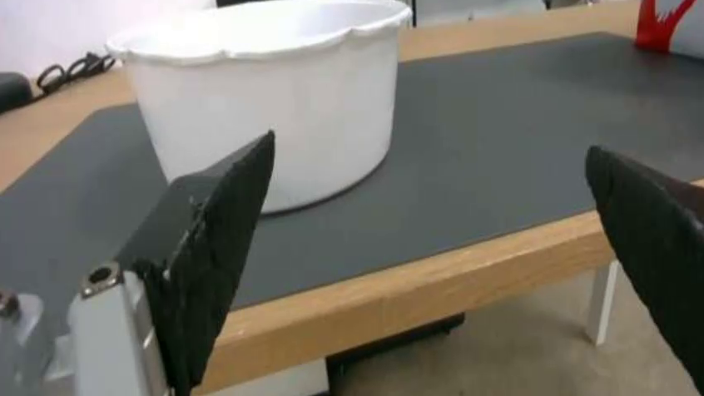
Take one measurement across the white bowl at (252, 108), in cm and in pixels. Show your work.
Physical size ≈ 18.8 cm
Endpoints: (146, 126), (394, 86)
Size in pixels = √((394 - 146)² + (126 - 86)²) = 251 px
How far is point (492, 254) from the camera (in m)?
0.27
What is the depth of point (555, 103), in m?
0.46
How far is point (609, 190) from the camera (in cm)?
11.5
